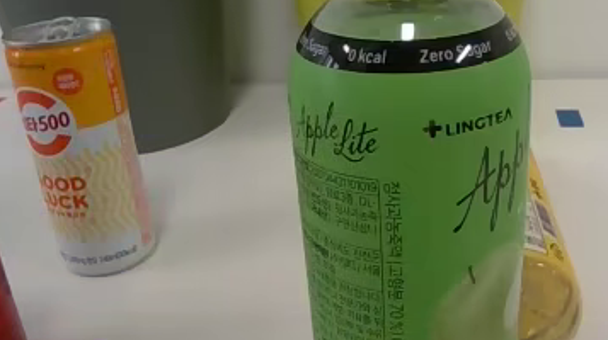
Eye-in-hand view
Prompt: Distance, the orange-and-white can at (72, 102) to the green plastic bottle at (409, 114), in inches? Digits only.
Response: 9.2

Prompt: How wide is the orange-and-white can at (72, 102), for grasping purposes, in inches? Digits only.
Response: 1.9

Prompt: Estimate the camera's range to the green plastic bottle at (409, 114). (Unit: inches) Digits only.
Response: 5.9

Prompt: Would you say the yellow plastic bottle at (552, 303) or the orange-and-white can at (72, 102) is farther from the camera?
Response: orange-and-white can

